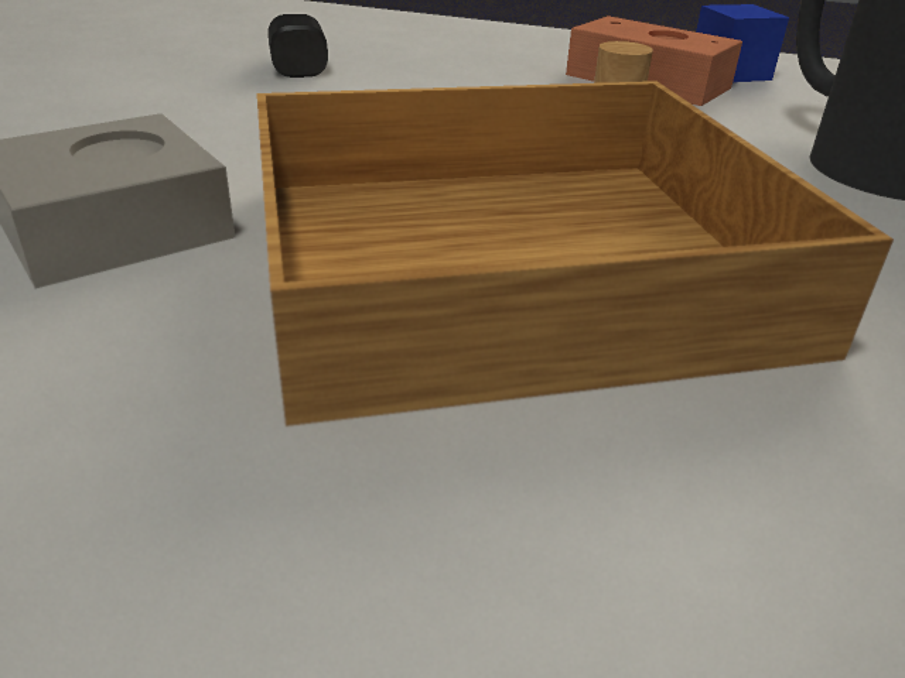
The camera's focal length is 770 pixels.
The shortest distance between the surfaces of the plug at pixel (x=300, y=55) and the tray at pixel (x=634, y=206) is 15.1 cm.
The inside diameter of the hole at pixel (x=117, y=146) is 3.0 cm.
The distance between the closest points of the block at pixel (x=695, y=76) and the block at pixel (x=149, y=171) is 24.5 cm.
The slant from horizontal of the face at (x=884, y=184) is 90 degrees.
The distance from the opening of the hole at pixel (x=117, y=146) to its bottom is 0.3 cm.
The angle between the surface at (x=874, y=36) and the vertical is 0 degrees.
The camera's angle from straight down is 55 degrees.
